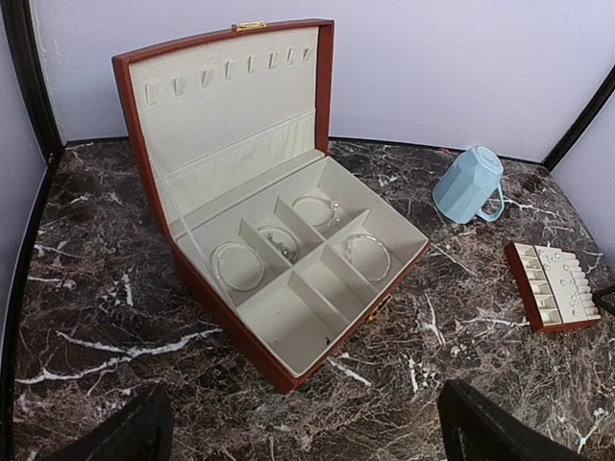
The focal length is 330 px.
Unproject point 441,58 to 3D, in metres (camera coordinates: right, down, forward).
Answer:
(0.242, -0.296, 0.472)

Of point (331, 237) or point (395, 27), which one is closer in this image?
point (331, 237)

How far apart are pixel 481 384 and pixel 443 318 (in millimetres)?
100

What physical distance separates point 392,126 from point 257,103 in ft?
1.163

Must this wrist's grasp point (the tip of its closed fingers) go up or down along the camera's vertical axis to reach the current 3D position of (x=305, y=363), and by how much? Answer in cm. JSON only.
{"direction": "down", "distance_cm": 7.5}

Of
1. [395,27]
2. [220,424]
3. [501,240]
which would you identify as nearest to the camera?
[220,424]

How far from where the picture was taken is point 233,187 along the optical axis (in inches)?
13.45

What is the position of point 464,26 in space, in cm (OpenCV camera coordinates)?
(27.2, -33.9, 42.3)

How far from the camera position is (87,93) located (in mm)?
390

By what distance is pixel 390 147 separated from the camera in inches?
22.51

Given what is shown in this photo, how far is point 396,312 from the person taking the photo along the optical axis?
369 mm

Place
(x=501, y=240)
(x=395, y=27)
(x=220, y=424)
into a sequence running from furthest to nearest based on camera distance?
(x=501, y=240) > (x=395, y=27) > (x=220, y=424)

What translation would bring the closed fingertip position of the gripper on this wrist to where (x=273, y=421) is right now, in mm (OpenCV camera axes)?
(-26, 121, 179)

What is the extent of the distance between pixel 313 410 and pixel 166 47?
33.8cm

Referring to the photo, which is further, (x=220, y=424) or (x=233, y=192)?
(x=233, y=192)

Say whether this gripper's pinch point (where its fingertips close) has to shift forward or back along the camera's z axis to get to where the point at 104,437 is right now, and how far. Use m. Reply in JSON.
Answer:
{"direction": "back", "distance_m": 0.034}

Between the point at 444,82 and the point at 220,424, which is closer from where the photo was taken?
the point at 220,424

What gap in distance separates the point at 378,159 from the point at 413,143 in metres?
0.151

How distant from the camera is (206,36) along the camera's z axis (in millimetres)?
228

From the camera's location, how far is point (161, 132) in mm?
249

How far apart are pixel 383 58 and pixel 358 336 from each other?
41.1cm

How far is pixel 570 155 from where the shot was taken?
0.713 metres

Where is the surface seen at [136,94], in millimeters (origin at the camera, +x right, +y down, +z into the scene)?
(-122, -104, 214)

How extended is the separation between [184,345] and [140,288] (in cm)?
7.8

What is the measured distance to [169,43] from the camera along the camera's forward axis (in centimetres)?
21.2

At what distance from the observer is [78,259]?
317mm

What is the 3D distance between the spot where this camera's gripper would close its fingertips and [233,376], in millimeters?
223
